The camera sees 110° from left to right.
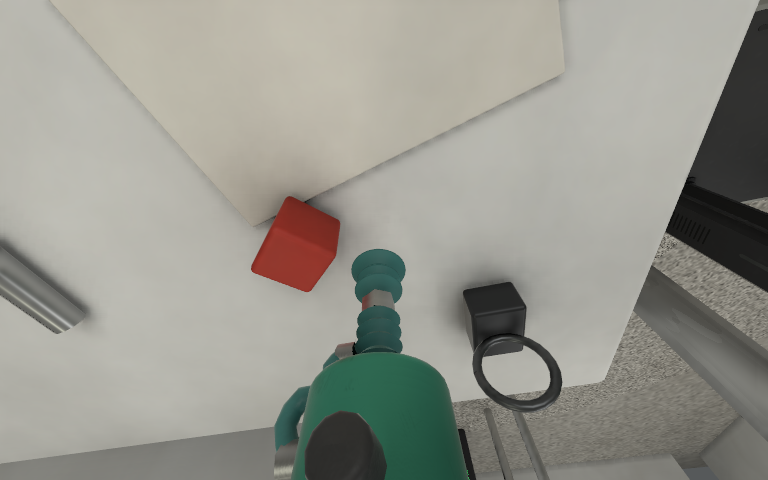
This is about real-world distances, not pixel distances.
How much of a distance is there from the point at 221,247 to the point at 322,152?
0.095 meters

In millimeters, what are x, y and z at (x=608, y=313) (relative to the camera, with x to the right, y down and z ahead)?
(180, 59, 216)

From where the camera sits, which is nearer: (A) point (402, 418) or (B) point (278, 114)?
(A) point (402, 418)

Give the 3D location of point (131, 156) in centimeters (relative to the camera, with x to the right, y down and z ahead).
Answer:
(-13.1, -4.3, 14.0)

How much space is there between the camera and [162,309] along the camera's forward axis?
20.3 cm

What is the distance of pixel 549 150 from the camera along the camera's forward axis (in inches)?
5.62

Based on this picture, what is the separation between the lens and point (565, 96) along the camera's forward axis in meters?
0.129

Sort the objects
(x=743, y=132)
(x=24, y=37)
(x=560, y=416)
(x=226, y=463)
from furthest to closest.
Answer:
1. (x=560, y=416)
2. (x=743, y=132)
3. (x=226, y=463)
4. (x=24, y=37)

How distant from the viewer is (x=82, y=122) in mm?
131

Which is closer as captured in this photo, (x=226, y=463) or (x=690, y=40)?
(x=690, y=40)

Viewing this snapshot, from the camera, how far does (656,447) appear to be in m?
2.388

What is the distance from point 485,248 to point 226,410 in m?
0.316

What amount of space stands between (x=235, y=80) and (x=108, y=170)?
0.299ft

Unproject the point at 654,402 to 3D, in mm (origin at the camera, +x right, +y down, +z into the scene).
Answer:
(1936, 1163, 1927)

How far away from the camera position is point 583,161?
146 mm

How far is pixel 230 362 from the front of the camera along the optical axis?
241mm

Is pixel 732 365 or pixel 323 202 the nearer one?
pixel 323 202

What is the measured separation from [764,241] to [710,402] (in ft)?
7.999

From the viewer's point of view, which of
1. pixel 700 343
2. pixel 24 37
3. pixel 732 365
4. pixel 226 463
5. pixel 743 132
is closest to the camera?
pixel 24 37

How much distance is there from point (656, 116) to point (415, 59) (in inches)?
4.92

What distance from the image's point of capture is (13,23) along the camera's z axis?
4.32 inches

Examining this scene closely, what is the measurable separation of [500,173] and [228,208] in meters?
0.157

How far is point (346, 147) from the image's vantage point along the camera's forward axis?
13.7 cm
